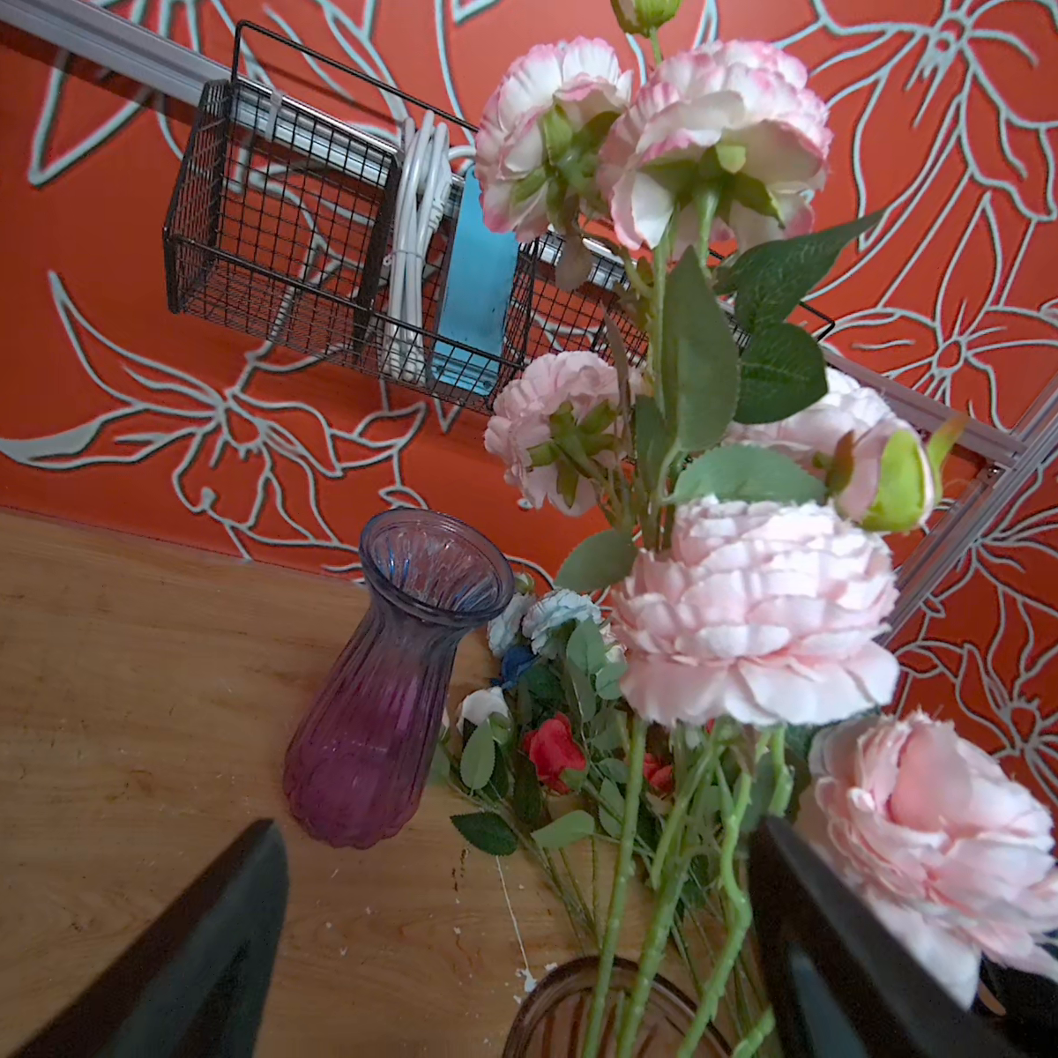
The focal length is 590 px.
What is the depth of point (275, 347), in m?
0.55
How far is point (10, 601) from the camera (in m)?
0.48
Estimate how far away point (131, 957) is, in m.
0.07
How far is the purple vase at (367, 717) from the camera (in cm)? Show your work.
True size ≈ 22.9 cm
Opposite edges: (314, 837), (456, 520)
Size in the image = √((456 - 314)² + (837 - 520)²) = 347 px
Distance = focal length × true size / size in the image = 590 × 22.9 / 347 = 38.9 cm
